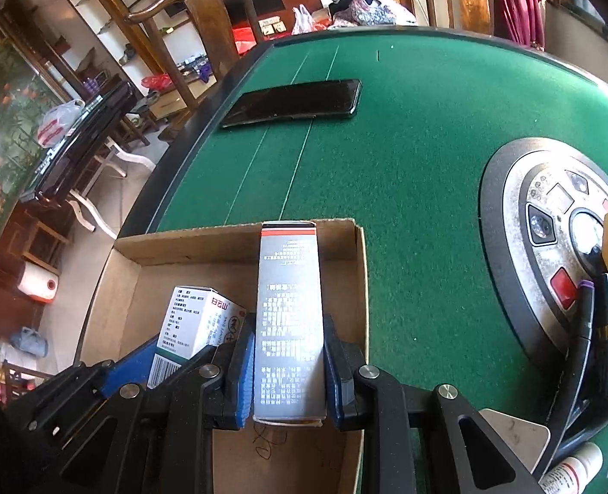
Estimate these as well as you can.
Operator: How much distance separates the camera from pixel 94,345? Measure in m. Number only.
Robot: 0.149
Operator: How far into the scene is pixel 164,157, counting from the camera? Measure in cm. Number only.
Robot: 28.5
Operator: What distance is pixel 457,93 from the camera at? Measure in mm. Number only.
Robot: 212
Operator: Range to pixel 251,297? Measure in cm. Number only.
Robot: 15.9
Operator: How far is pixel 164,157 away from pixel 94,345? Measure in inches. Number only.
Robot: 9.2
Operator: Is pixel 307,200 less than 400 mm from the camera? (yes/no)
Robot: yes
